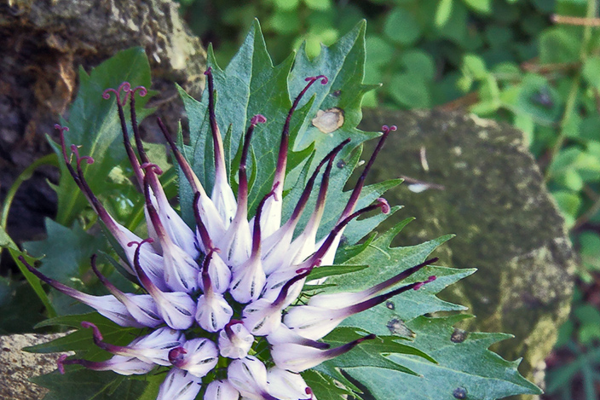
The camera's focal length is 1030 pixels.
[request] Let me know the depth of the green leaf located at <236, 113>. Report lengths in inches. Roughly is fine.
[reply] roughly 7 inches
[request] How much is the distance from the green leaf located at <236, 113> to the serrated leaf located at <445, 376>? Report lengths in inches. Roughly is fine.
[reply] roughly 2 inches
